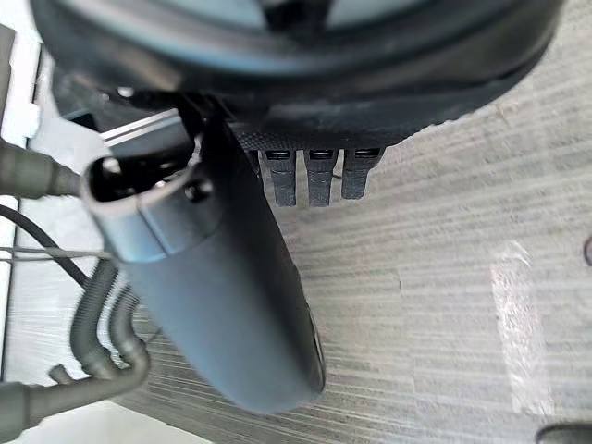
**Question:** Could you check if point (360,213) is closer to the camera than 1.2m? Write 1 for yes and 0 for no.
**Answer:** 1

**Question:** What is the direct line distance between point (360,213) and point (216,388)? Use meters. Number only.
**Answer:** 0.669

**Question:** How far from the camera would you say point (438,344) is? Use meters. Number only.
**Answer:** 0.591

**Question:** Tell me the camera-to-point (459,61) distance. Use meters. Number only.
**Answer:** 0.046

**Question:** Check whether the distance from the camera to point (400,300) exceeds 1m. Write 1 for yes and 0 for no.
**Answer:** 0

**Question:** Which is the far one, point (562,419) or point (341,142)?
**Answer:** point (562,419)

